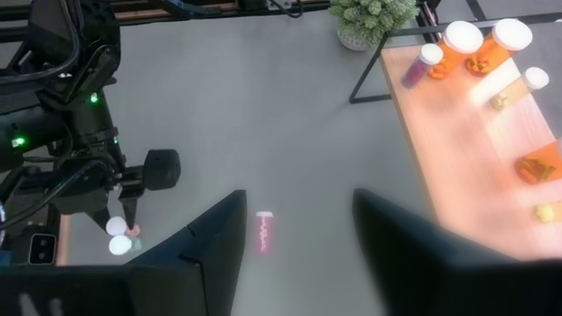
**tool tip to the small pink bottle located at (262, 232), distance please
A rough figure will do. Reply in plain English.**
Measured from the fingertips, the small pink bottle located at (262, 232) is 363 millimeters away.

